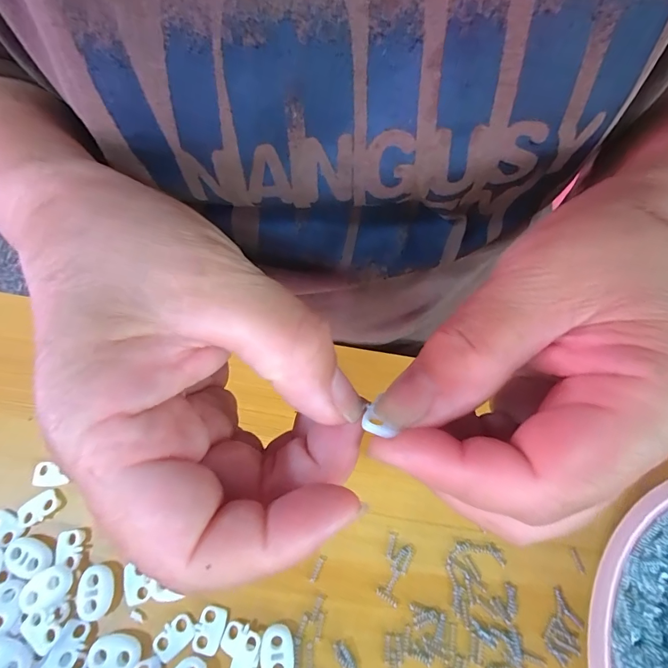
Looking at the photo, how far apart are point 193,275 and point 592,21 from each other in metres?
0.15

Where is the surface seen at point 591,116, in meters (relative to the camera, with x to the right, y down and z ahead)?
(0.100, -0.085, 0.149)

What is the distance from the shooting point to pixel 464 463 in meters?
0.09

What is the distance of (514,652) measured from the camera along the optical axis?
18.2 cm

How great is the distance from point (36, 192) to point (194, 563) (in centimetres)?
11.7

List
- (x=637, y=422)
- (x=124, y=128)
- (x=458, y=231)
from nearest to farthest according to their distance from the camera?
1. (x=637, y=422)
2. (x=124, y=128)
3. (x=458, y=231)

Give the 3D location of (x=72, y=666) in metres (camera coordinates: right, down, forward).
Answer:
(-0.116, 0.147, 0.170)

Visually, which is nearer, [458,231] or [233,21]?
[233,21]

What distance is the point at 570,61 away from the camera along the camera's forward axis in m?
0.13

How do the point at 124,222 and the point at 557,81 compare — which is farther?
the point at 557,81

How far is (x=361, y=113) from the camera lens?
15.5 cm

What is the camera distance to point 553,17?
0.416 feet

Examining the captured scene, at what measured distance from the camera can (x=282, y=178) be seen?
0.17 metres

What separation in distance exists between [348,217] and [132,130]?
0.10 meters

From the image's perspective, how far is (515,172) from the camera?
16.4 centimetres

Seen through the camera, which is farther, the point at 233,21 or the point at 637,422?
the point at 233,21

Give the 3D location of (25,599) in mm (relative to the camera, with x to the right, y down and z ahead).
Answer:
(-141, 121, 175)

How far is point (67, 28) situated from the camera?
12.7 centimetres

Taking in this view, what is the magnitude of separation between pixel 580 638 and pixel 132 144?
302 millimetres

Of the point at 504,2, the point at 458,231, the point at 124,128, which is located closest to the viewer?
the point at 504,2

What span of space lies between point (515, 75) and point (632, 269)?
87 millimetres

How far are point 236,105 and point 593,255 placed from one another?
131 mm

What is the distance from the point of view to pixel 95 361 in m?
0.08
